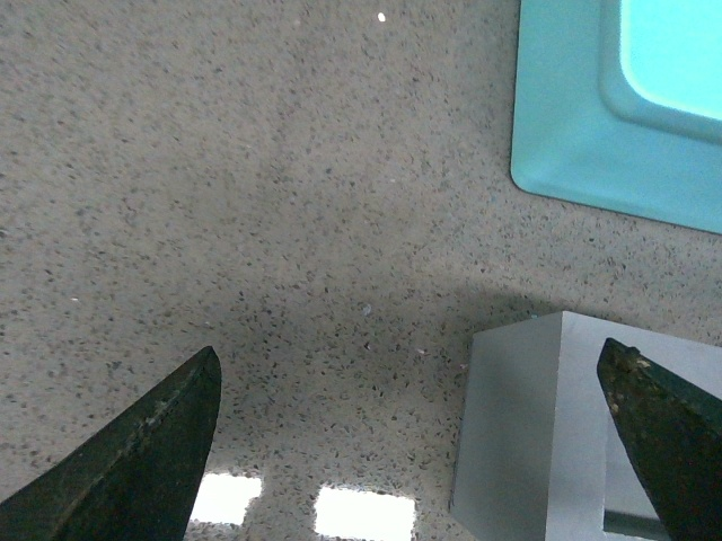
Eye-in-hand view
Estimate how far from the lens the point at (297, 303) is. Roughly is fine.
Looks like 22 cm.
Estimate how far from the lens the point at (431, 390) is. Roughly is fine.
Looks like 23 cm.
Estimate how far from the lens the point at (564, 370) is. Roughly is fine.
Looks like 16 cm.
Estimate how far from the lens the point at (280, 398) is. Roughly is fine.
Looks like 21 cm.
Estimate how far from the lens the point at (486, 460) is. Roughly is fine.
Looks like 19 cm.
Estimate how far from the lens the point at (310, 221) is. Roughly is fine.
Looks like 24 cm.
